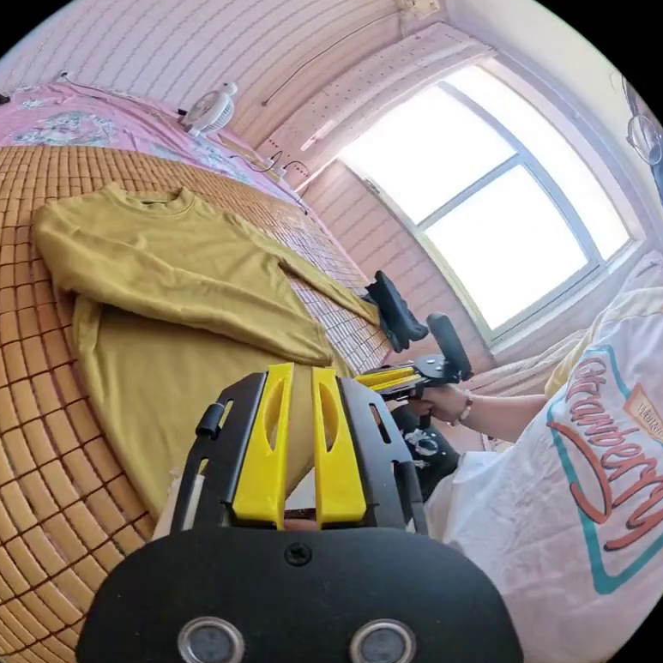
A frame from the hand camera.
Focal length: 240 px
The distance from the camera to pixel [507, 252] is 147.4 cm.
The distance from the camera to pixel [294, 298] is 49.5 cm.
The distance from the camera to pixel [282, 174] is 117.8 cm.
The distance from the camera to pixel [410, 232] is 156.5 cm.
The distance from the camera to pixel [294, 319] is 45.1 cm.
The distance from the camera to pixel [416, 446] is 39.0 cm.
